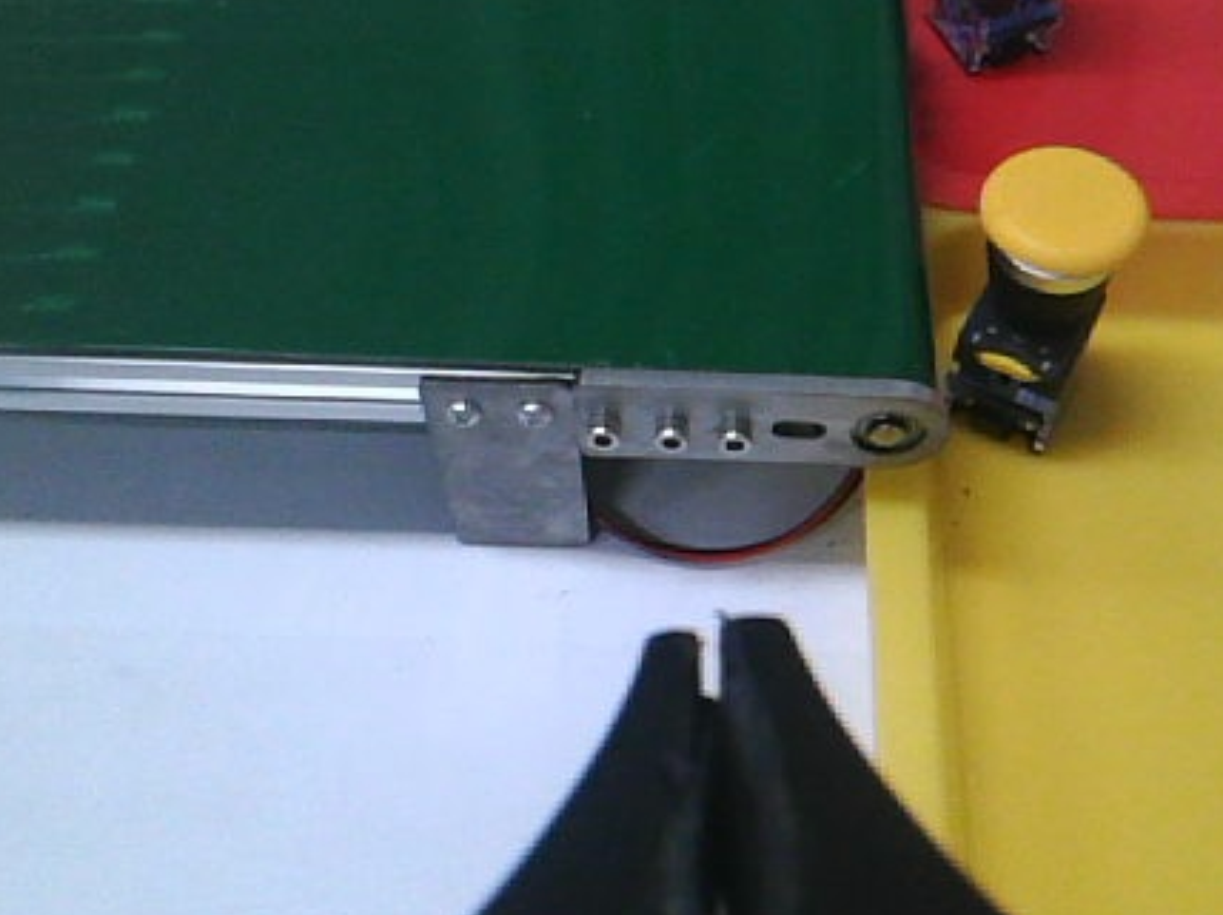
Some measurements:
* **the yellow button at <1064, 212> distance to camera:** 31.7 centimeters
* **true width of the yellow button at <1064, 212>:** 3.7 centimeters
